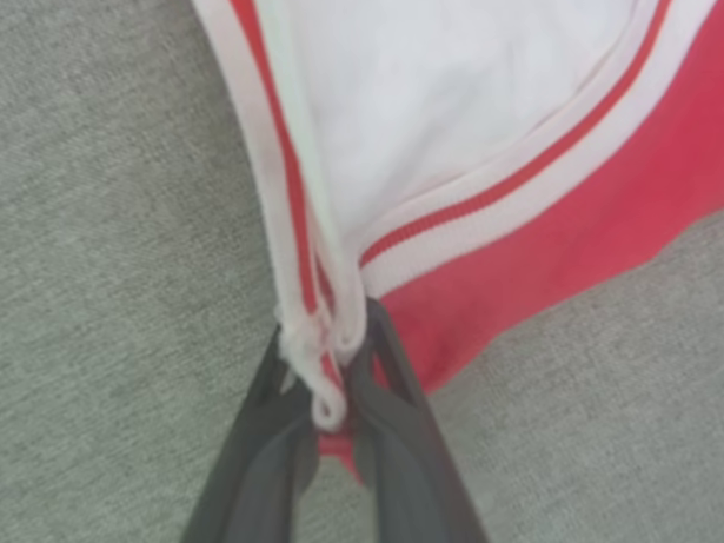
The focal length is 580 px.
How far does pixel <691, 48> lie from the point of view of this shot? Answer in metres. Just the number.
0.14
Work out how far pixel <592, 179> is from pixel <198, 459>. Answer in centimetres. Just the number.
11
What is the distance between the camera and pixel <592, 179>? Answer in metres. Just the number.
0.14
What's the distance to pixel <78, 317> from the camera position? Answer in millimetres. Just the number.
124
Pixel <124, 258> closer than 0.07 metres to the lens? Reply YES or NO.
NO.
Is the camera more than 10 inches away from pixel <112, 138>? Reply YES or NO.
NO.
